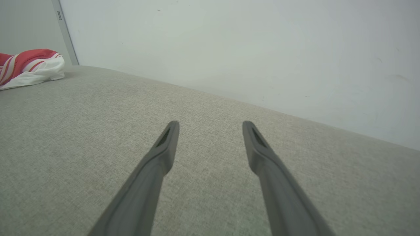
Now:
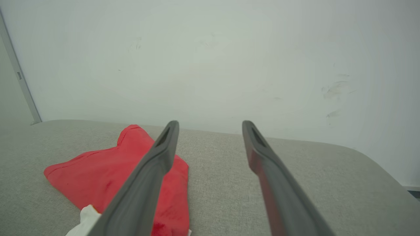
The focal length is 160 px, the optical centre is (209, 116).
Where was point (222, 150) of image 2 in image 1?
[312, 151]
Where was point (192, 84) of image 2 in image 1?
[255, 35]
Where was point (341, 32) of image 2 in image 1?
out of view
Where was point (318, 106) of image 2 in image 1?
out of view
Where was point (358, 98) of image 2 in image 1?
out of view
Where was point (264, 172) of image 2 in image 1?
on the gripper
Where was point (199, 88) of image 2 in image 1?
[265, 43]
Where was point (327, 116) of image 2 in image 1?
out of view
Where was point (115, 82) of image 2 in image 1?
[152, 27]
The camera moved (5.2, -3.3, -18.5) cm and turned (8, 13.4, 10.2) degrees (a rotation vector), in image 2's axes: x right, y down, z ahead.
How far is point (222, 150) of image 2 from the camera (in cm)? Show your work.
In image 1: (312, 151)
Lens distortion: small
With the camera's turn undone = (312, 151) rotated by (-8, -13.4, -10.2) degrees = (273, 155)
Disparity in x = 273 − 222 = 51 px
Pixels from centre = 273 − 209 = 64 px
Depth = (focal length × move right − pixels from centre × move ahead) ÷ disparity = (160 × 5.2 − 64 × (-18.5)) ÷ 51 = (832 − (-1184)) ÷ 51 = 2016 ÷ 51 = 39.5 cm
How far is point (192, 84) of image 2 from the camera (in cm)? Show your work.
In image 1: (255, 35)
Lens distortion: small
With the camera's turn undone = (255, 35) rotated by (-8, -13.4, -10.2) degrees = (203, 60)
Disparity in y = 60 − 84 = -24 px
Pixels from centre = 60 − 116 = -56 px
Depth = (focal length × move down − pixels from centre × move ahead) ÷ disparity = (160 × (-3.3) − (-56) × (-18.5)) ÷ (-24) = (-528 − 1036) ÷ (-24) = -1564 ÷ (-24) = 65.2 cm
